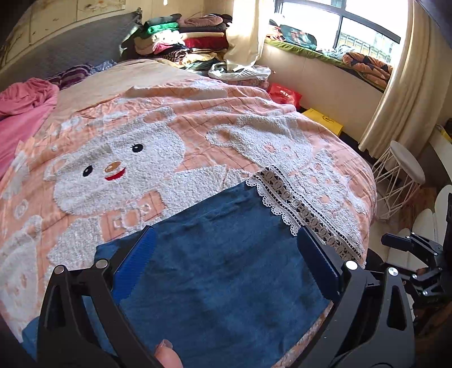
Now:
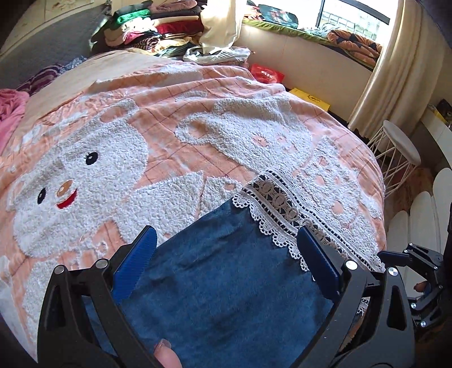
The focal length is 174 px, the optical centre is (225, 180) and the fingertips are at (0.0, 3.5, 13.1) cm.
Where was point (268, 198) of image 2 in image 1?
[270, 183]
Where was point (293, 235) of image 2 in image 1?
[286, 208]
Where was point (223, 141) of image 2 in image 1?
[242, 146]
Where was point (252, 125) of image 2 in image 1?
[264, 136]
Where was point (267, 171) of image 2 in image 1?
[270, 165]
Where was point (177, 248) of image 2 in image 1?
[205, 208]
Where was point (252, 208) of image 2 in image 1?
[258, 187]
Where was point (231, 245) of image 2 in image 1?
[242, 209]
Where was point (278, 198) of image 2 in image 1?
[277, 183]
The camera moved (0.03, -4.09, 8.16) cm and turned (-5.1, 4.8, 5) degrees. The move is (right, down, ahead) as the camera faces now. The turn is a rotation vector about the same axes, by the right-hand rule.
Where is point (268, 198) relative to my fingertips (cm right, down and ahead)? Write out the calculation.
In image 1: (270, 183)
Lens distortion: small
Without the rotation = (270, 183) rotated by (5.1, -4.8, -5) degrees = (254, 164)
Shift in y = 164 − 198 = -34 px
Pixels from centre = 164 − 180 = -16 px
Depth = (focal length × move down − pixels from centre × move ahead) ÷ shift = (174 × (-4.09) − (-16) × 8.16) ÷ (-34) = (-711.66 − (-130.56)) ÷ (-34) = -581.1 ÷ (-34) = 17.1 cm
Right of the camera ≈ 4.4 cm
Down from the camera ≈ 1.8 cm
From the fingertips = (right, down, depth) − fingertips = (4.4, 1.8, 17.1) − (0.0, 3.5, 13.1) = (4.4, -1.7, 4.0) cm
Would the fingertips close on that exact spot? no
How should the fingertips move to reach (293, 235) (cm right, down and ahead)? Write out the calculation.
In image 1: (286, 208)
Lens distortion: small
Without the rotation = (286, 208) rotated by (5.1, -4.8, -5) degrees = (271, 187)
Shift in y = 187 − 235 = -48 px
Pixels from centre = 187 − 180 = 7 px
Depth = (focal length × move down − pixels from centre × move ahead) ÷ shift = (174 × (-4.09) − 7 × 8.16) ÷ (-48) = (-711.66 − 57.12) ÷ (-48) = -768.78 ÷ (-48) = 16.0 cm
Right of the camera ≈ 6.9 cm
Down from the camera ≈ 5.5 cm
From the fingertips = (right, down, depth) − fingertips = (6.9, 5.5, 16.0) − (0.0, 3.5, 13.1) = (6.9, 2.0, 2.9) cm
Would the fingertips close on that exact spot? no
